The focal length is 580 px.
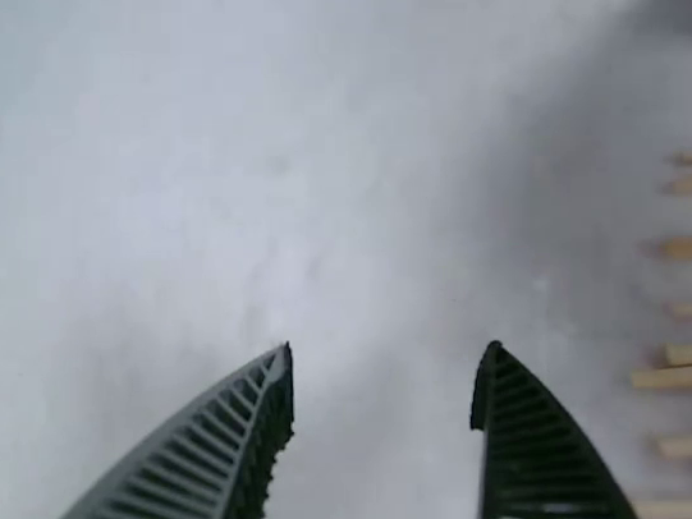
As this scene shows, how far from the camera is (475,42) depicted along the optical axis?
18.0 centimetres

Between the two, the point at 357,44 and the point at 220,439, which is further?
the point at 357,44

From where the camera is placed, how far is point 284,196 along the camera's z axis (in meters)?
0.19

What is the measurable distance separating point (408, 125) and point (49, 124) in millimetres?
149

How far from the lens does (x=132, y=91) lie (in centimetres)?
22.1

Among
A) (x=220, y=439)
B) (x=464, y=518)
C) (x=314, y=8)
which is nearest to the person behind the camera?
(x=220, y=439)

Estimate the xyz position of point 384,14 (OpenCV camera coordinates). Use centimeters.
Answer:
(1.3, -8.2, 19.4)

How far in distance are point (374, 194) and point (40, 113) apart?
15.2 cm

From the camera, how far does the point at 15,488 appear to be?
7.43 inches

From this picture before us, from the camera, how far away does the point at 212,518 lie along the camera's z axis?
0.270 ft

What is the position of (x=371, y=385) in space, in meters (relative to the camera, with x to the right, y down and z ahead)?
(0.007, 0.035, 0.161)

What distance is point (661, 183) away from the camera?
0.498ft

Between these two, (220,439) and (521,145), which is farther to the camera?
(521,145)

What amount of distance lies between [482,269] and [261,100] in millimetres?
97

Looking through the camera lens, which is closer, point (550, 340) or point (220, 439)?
point (220, 439)

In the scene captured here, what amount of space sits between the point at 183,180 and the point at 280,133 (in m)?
0.04

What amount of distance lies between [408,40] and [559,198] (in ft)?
0.24

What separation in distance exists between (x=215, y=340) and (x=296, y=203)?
50 mm

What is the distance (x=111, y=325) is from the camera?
0.638 feet

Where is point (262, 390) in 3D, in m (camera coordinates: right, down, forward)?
(-0.016, 0.025, 0.110)

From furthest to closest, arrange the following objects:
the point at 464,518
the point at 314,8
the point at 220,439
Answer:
the point at 314,8
the point at 464,518
the point at 220,439

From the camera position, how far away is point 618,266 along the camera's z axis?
0.15 m

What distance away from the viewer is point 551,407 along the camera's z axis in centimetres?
10.4
